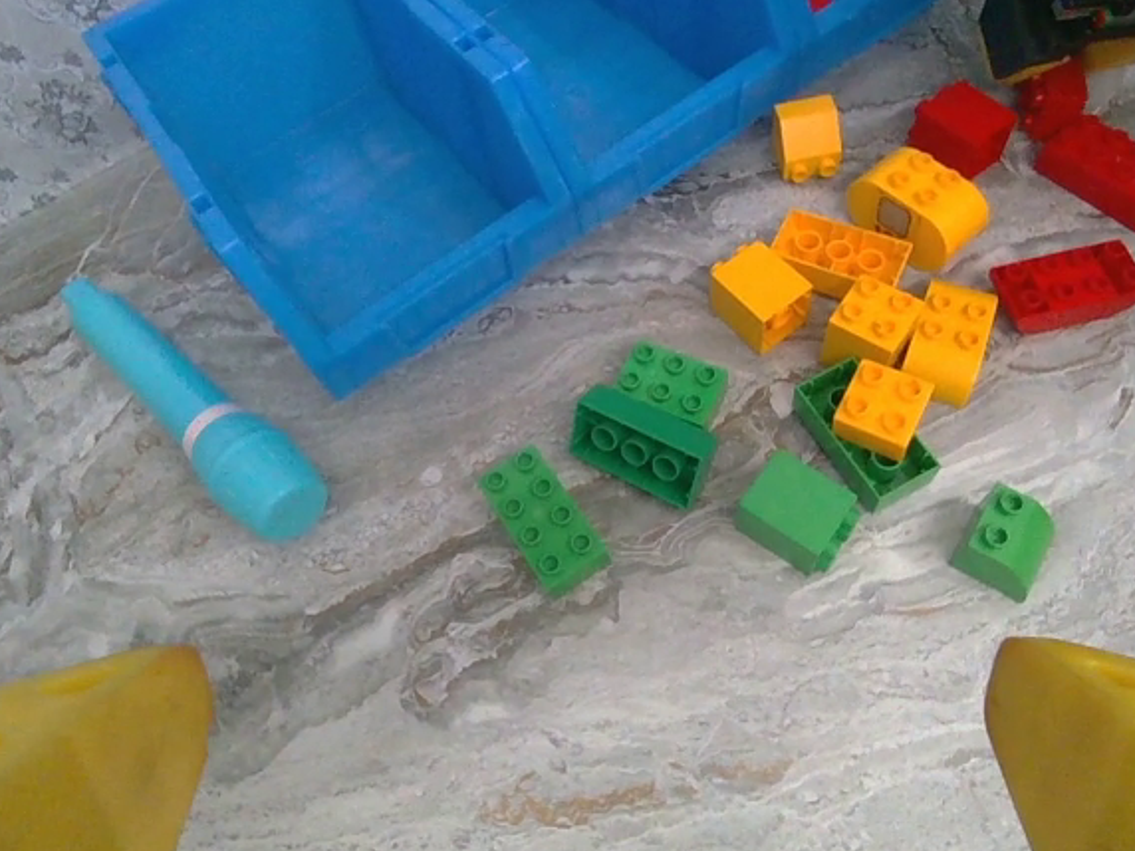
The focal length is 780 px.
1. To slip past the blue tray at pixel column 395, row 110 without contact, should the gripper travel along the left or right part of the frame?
right
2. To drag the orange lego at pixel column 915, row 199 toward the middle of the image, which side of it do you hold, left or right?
left
